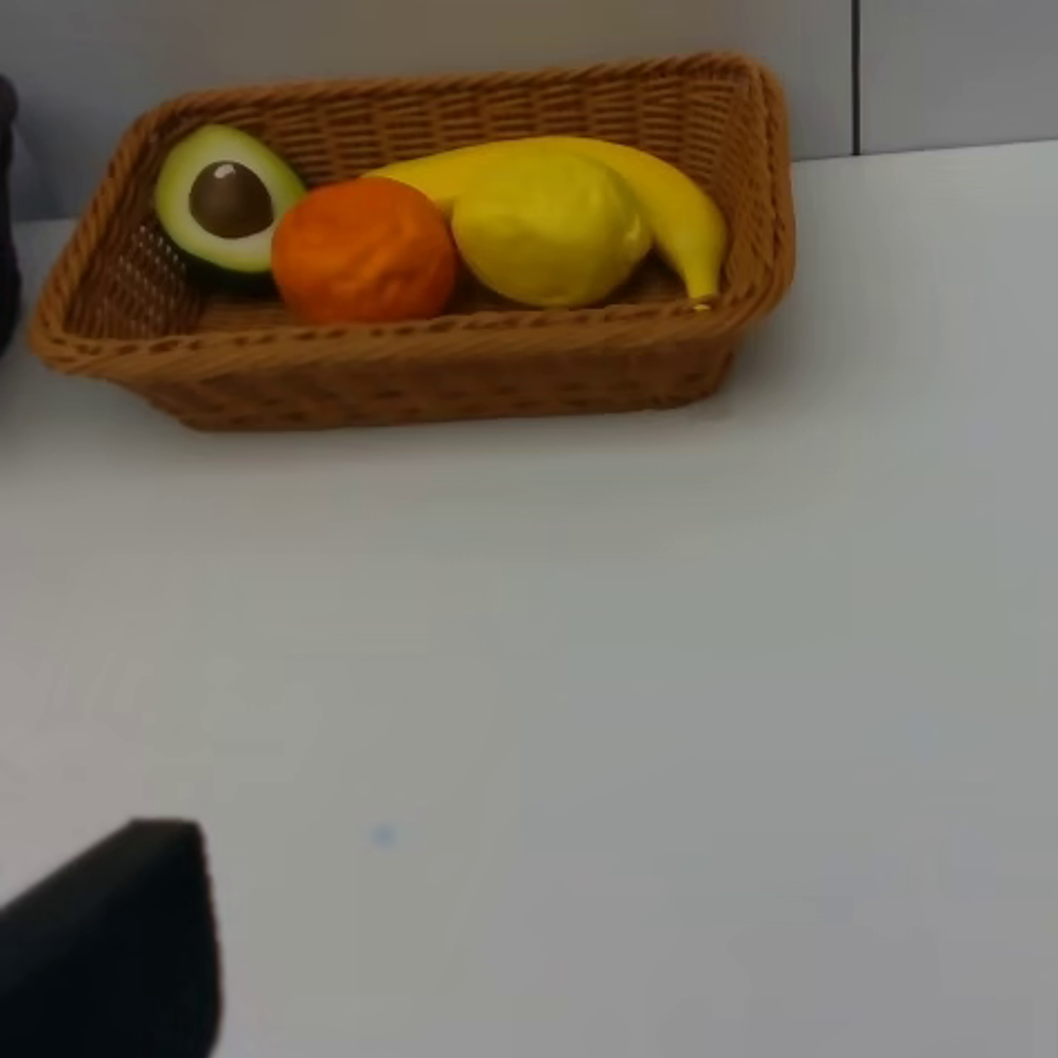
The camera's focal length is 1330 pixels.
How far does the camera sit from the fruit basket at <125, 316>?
I'd say 56.3 centimeters.
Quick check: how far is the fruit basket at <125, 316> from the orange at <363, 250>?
I'd say 11.0 centimeters.
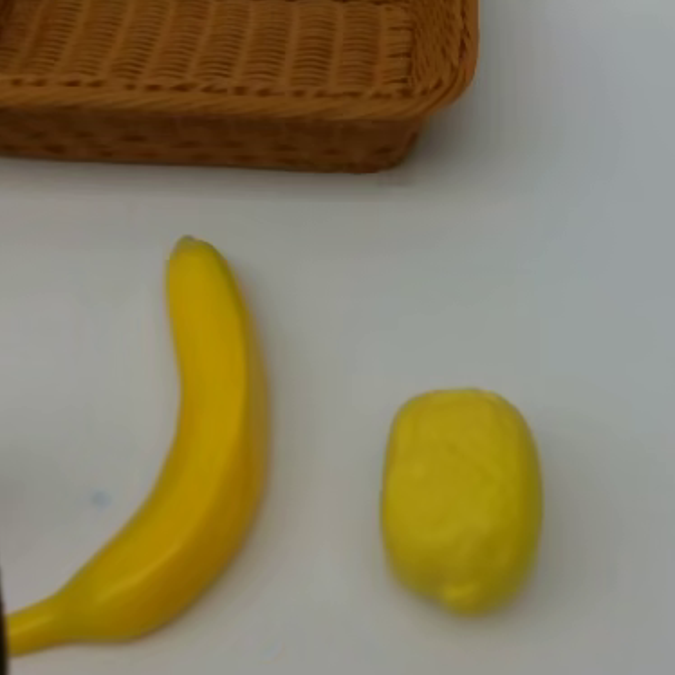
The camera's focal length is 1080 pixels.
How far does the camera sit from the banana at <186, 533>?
I'd say 38.6 centimeters.
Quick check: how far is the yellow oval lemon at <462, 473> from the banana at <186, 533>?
I'd say 10.0 centimeters.
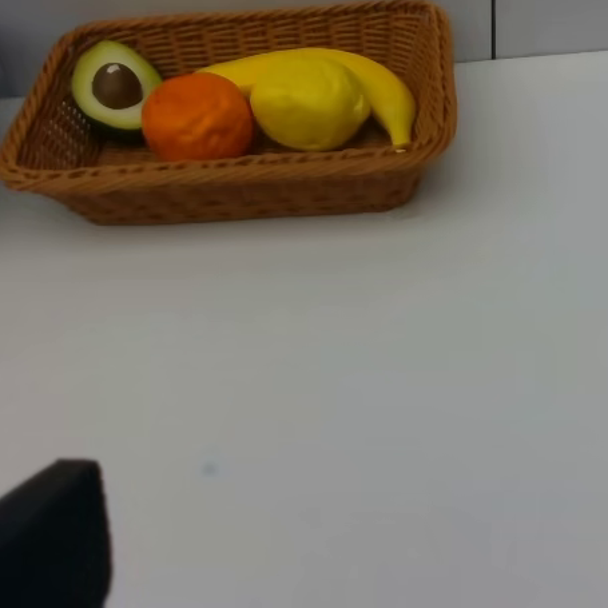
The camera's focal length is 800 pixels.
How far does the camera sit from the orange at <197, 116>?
I'd say 53.8 centimeters.
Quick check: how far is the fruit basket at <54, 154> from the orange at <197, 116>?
I'd say 11.0 centimeters.
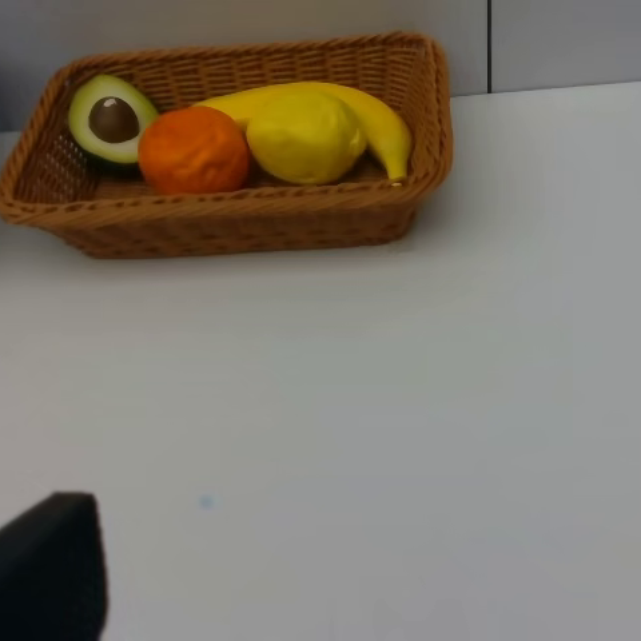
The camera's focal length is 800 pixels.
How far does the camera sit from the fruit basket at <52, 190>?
I'd say 56.4 centimeters.
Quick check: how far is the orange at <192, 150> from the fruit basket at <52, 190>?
I'd say 10.9 centimeters.
